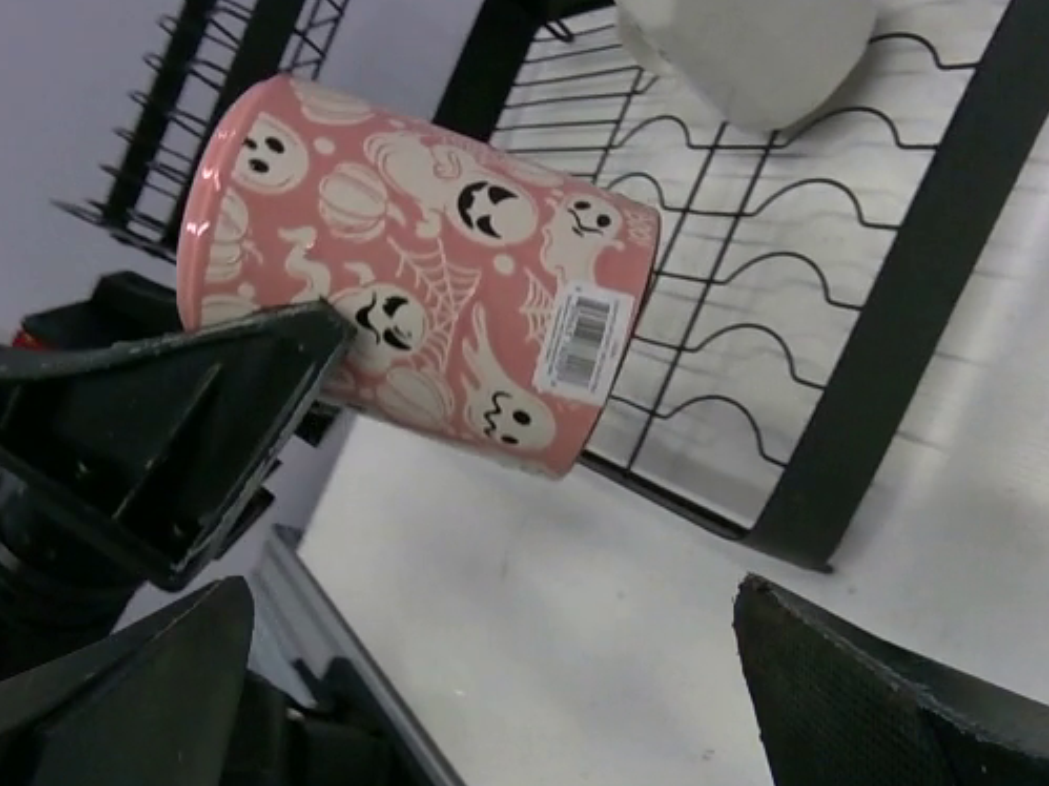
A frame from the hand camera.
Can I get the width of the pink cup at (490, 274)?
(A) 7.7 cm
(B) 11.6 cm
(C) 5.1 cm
(A) 7.7 cm
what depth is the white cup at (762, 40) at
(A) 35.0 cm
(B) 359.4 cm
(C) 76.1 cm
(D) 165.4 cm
(A) 35.0 cm
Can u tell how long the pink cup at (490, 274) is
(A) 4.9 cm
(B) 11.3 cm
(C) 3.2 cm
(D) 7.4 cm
(B) 11.3 cm
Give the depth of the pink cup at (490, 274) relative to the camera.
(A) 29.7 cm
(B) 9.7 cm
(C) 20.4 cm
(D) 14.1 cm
(C) 20.4 cm
